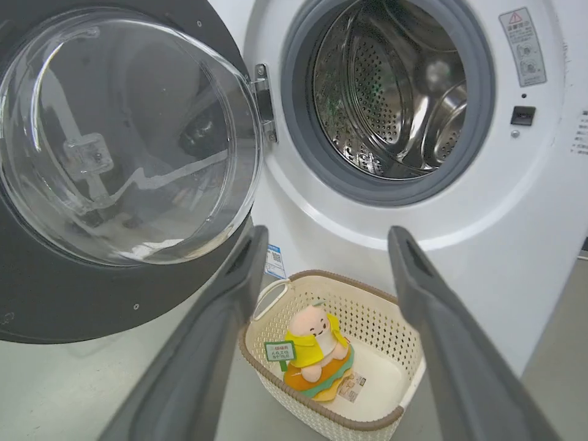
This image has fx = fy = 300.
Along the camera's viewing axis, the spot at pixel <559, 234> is 34 cm out.
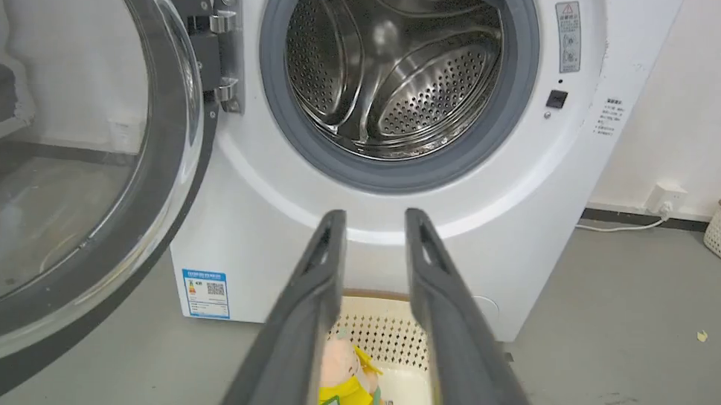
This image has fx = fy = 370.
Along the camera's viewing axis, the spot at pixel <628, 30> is 39 cm out.
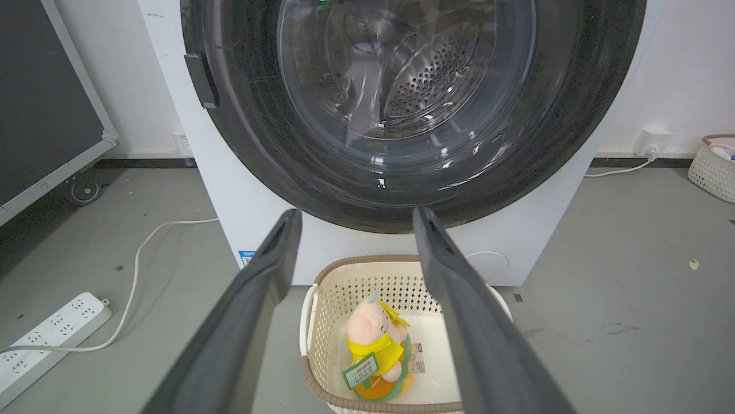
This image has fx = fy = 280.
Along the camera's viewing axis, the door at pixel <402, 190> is 41 cm out.
